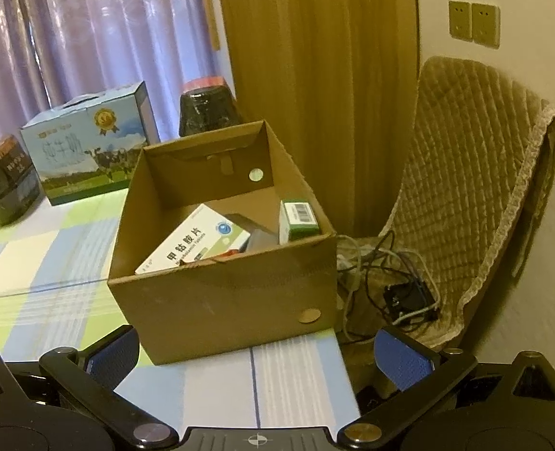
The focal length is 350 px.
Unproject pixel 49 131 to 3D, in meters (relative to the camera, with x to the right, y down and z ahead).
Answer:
(-0.460, -0.199, 0.614)

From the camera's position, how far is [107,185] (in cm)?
71.1

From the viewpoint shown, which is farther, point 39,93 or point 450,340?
point 39,93

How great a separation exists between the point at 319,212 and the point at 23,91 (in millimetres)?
1664

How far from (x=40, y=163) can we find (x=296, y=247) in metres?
0.640

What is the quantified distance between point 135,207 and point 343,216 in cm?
74.8

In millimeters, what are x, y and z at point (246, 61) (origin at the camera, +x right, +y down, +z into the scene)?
(-69, -385, 783)

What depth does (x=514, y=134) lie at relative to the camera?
1.676 ft

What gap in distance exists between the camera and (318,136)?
92.8cm

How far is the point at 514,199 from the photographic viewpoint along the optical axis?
0.536 metres

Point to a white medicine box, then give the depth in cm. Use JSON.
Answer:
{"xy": [193, 242], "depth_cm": 38.5}

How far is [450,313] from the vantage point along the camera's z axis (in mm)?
747

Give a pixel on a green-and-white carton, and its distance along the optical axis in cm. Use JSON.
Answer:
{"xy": [299, 218], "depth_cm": 36.2}

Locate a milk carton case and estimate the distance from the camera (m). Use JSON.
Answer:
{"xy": [85, 155], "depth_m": 0.662}

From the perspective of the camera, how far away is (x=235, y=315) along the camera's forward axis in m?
0.343

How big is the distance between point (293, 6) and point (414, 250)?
68.2 centimetres

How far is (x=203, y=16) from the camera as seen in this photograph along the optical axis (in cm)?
134.2

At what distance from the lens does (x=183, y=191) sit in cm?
61.2

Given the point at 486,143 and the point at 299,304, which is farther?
the point at 486,143

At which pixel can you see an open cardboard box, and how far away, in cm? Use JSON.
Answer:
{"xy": [229, 300], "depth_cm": 33.0}

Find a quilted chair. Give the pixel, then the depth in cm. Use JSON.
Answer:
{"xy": [465, 179], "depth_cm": 68.1}

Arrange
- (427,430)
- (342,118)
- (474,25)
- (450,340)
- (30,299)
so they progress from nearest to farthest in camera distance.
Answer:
(427,430)
(30,299)
(474,25)
(450,340)
(342,118)
